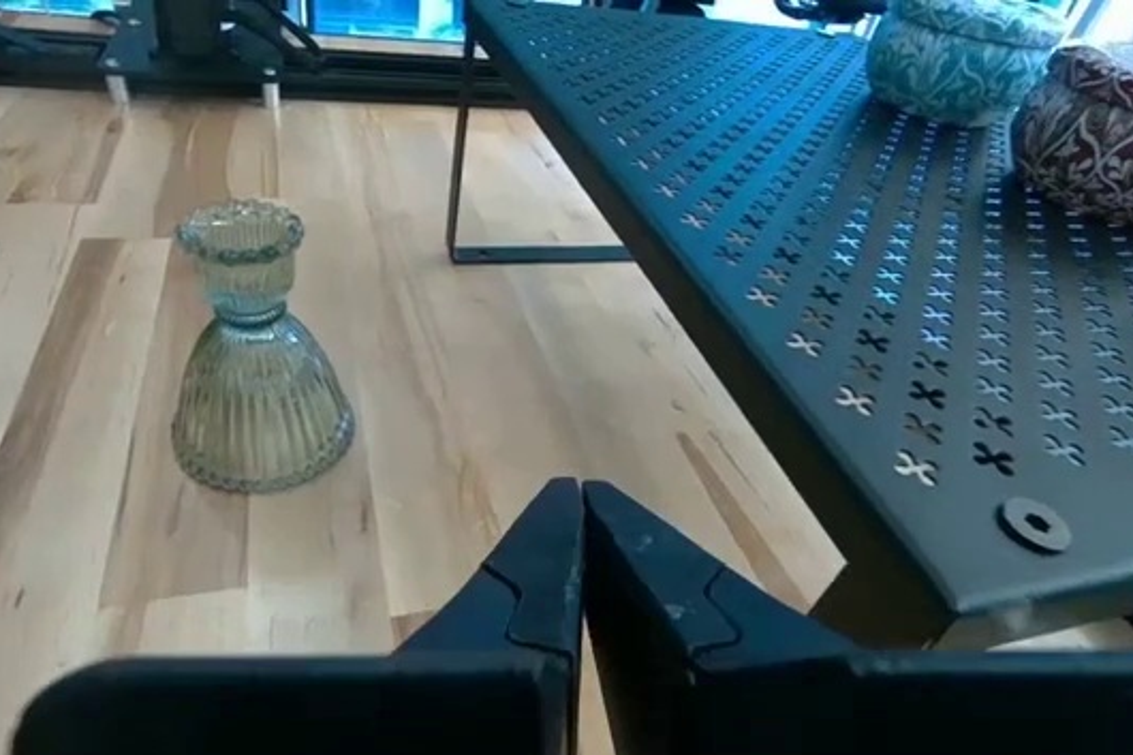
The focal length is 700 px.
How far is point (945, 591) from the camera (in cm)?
9.1
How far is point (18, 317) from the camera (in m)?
0.312
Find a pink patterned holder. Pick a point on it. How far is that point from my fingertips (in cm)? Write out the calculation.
Where the fingertips would meet: pixel (592, 505), depth ≈ 10.9 cm
Pink patterned holder: pixel (1102, 131), depth ≈ 19.4 cm
Forward = object depth − fingertip depth = 19.4 − 10.9 = 8.5 cm
Right of the fingertips ≈ 15.2 cm
Down from the fingertips ≈ -9.0 cm
Total distance = √(forward² + right² + down²) = √(8.5² + 15.2² + (-9.0)²) = 19.6 cm
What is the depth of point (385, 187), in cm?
46.1
